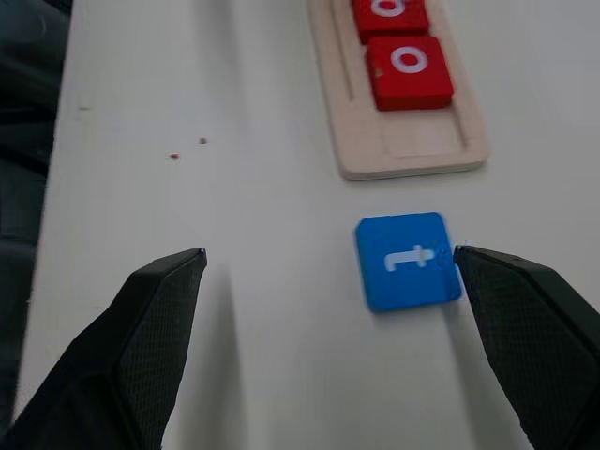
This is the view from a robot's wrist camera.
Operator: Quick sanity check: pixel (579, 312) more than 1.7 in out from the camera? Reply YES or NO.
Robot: YES
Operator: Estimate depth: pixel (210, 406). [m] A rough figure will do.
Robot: 0.12 m
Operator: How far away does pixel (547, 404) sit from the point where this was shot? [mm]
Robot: 67 mm
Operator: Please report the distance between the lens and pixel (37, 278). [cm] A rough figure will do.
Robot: 13 cm
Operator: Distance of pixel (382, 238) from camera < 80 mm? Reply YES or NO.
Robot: NO
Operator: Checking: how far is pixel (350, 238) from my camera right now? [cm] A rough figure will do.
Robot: 14 cm
